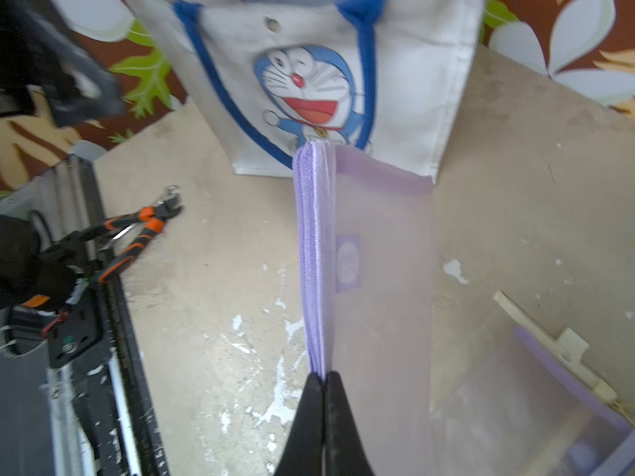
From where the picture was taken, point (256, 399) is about 30.0 centimeters away.
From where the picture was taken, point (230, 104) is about 28.6 centimeters away.
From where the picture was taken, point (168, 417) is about 31.0 centimeters away.
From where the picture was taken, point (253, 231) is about 39.6 centimeters away.
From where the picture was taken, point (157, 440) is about 30.3 centimeters away.
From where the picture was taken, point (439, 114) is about 28.4 centimeters away.
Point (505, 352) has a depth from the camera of 27.3 centimeters.
